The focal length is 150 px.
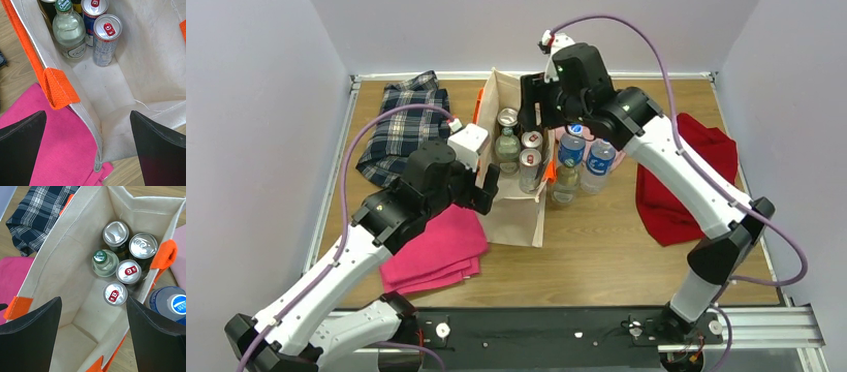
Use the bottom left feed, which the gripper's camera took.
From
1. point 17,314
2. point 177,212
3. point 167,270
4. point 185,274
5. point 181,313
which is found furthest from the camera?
point 167,270

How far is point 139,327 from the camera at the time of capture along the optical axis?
0.10 meters

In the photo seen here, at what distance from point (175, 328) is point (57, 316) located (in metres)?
0.10

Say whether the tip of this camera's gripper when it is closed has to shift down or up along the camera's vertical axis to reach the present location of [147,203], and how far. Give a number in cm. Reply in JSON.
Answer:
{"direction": "up", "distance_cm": 12.3}

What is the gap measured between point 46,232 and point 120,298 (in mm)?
330

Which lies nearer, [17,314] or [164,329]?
[164,329]

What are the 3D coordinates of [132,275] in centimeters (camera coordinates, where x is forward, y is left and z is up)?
(31.0, -8.1, 0.7)

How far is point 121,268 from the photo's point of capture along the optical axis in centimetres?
31.8

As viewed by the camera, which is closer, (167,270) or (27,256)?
(167,270)

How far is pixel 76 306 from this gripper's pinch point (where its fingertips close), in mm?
300

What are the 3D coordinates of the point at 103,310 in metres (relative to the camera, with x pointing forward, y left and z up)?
(0.445, -0.033, -0.092)

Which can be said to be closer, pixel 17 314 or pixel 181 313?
pixel 181 313

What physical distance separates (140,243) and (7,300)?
0.44 metres

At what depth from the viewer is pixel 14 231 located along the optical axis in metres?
0.55

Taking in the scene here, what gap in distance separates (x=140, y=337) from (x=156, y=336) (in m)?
0.03

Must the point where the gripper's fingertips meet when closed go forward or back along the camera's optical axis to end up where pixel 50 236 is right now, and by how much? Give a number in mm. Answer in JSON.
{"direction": "forward", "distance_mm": 87}

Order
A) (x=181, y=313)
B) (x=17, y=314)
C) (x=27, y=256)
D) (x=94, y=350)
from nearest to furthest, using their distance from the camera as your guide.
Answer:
(x=181, y=313) → (x=17, y=314) → (x=94, y=350) → (x=27, y=256)

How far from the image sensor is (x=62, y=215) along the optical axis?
229mm

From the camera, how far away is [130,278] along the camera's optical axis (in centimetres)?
31.0

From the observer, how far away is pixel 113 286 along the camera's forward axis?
31.8 cm

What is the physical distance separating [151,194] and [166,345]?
0.51m

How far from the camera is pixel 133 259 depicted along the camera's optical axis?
0.32 metres

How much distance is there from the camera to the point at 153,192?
453 millimetres

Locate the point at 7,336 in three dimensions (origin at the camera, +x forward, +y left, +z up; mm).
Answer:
(64, 35, -24)

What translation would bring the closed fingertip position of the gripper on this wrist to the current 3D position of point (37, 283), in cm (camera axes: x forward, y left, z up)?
(10.6, 9.2, 1.4)

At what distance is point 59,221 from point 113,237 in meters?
0.12

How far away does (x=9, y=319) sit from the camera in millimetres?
238
